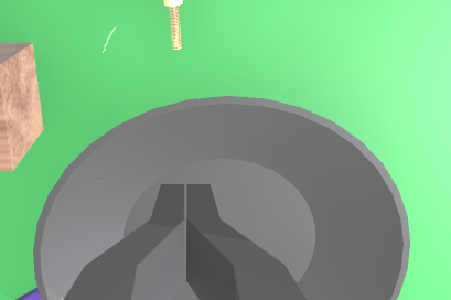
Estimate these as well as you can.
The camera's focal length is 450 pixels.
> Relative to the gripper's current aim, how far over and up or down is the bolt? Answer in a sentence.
Shift 0 centimetres to the left and 6 centimetres up.
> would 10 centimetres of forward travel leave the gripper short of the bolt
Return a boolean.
False
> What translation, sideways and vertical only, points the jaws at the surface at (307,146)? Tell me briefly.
Roughly 5 centimetres to the right and 1 centimetre up.
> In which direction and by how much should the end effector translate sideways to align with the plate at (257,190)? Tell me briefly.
Looks like 3 centimetres to the right.
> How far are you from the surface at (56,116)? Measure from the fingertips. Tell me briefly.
My estimate: 8 centimetres.
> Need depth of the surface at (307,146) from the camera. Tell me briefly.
Looks like 19 centimetres.
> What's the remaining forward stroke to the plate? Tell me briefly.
Something like 5 centimetres.
